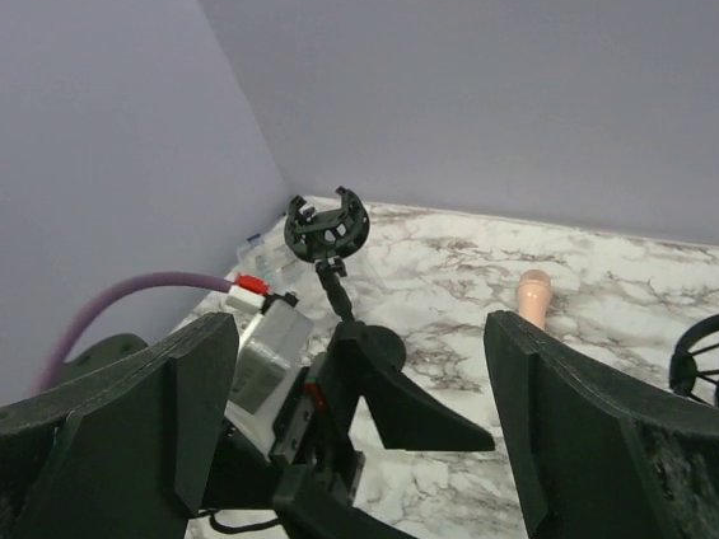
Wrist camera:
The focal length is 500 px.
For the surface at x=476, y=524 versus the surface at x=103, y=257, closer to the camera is the surface at x=476, y=524.
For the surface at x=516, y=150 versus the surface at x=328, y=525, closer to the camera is the surface at x=328, y=525.
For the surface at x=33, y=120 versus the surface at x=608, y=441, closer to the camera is the surface at x=608, y=441.
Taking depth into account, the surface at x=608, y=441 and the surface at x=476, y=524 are 20 in apart.
